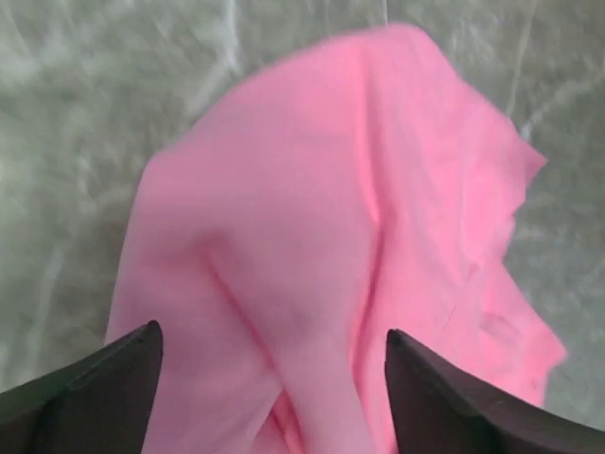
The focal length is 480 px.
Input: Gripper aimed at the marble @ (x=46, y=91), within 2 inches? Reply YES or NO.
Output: NO
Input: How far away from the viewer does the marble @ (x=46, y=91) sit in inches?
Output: 8.4
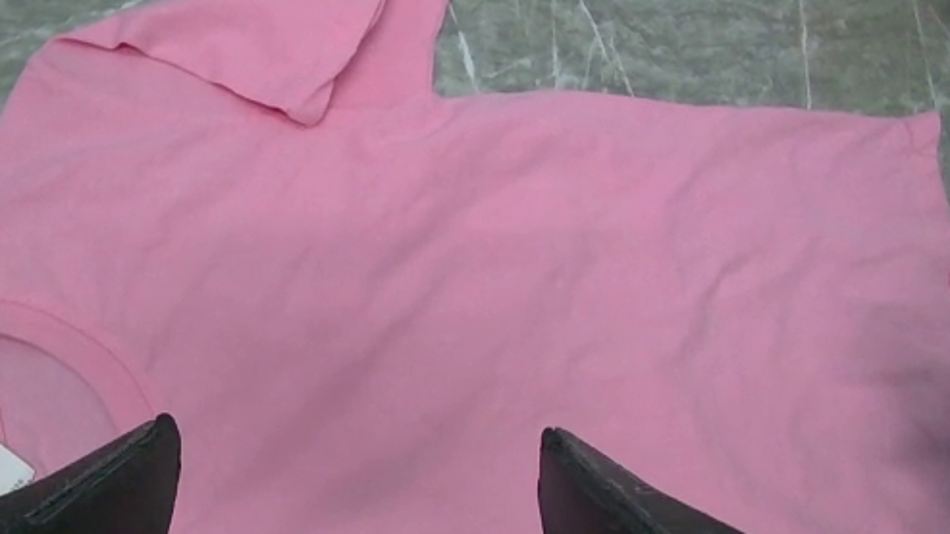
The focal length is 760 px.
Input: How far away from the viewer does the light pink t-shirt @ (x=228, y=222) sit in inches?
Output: 15.1
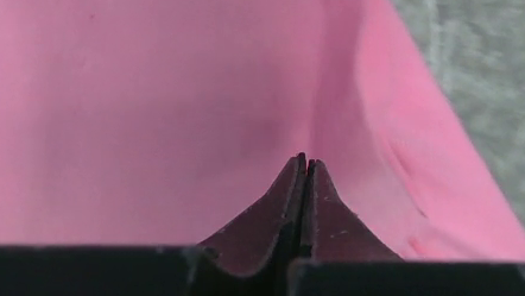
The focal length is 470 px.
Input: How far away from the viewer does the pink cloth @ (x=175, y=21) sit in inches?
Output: 6.4
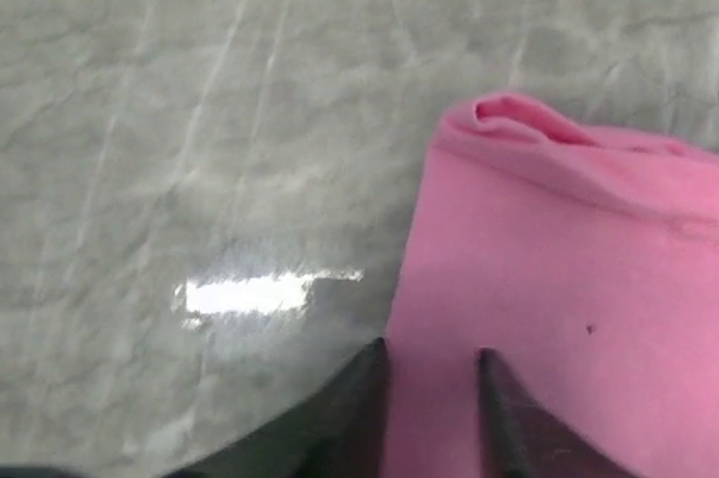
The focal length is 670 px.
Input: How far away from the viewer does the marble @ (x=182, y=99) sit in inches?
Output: 5.8
